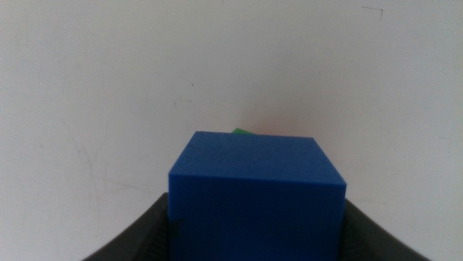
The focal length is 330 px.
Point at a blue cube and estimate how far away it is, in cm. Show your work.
Location: (257, 196)
Edges: (168, 196), (344, 196)
Apparent span = 344 − 168 = 176 px
Real span ≈ 5.3 cm
Distance = focal length × real span / apparent span = 330 × 5.3 / 176 = 9.9 cm
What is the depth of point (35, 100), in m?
0.245
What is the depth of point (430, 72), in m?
0.233
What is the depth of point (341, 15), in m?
0.235
